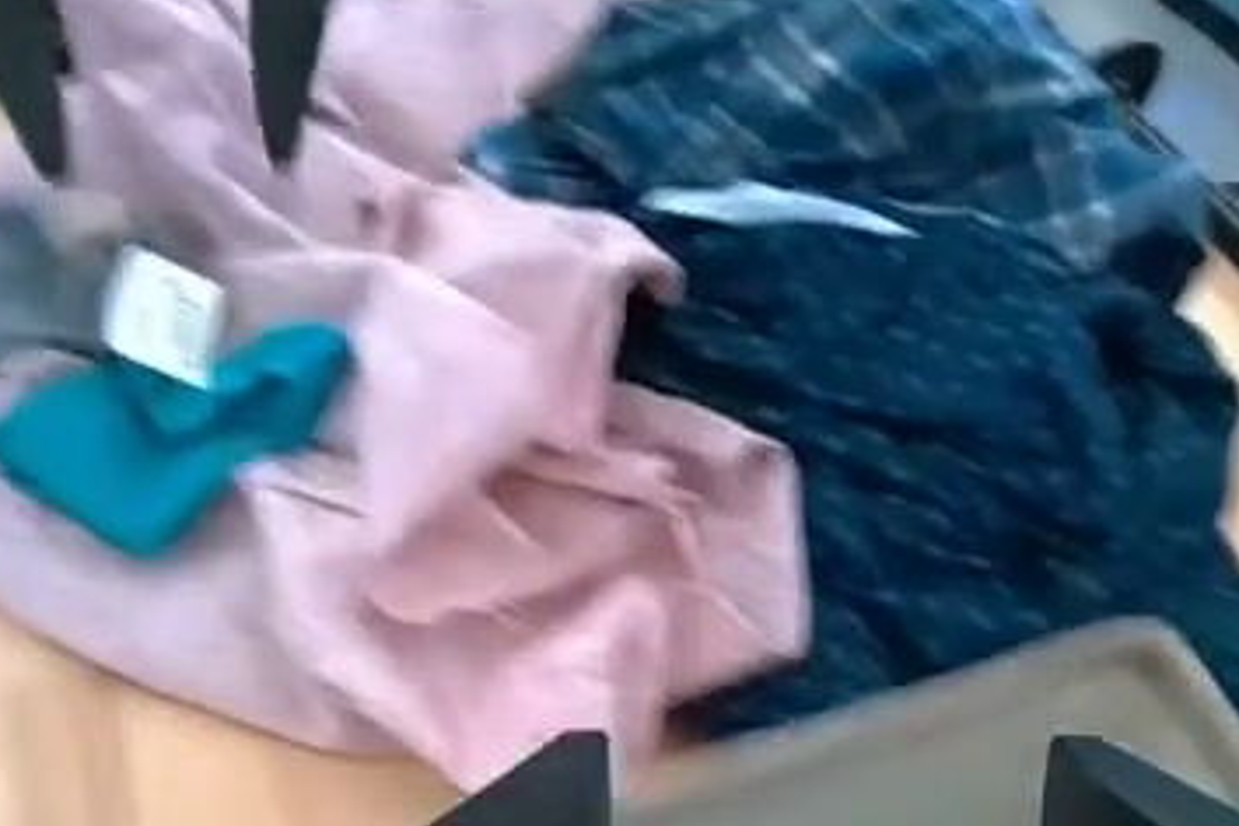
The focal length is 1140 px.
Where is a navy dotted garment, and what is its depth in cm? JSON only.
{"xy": [999, 400], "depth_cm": 39.7}
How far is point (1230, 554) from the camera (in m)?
0.473
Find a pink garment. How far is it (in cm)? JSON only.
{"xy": [502, 572], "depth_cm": 35.9}
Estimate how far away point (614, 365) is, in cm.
41.8
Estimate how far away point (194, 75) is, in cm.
42.8
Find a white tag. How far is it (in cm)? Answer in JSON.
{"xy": [159, 309], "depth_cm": 39.8}
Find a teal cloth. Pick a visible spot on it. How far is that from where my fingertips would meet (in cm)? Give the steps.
Where the fingertips would meet: pixel (846, 781), depth ~ 10.9 cm
Teal cloth: pixel (120, 446), depth ~ 38.7 cm
Ahead = object depth - fingertip depth = 38.7 - 10.9 = 27.8 cm
Right of the fingertips ~ -22.1 cm
Down from the fingertips ~ -6.7 cm
Straight-line distance = sqrt(ahead**2 + right**2 + down**2) = sqrt(27.8**2 + (-22.1)**2 + (-6.7)**2) = 36.1 cm
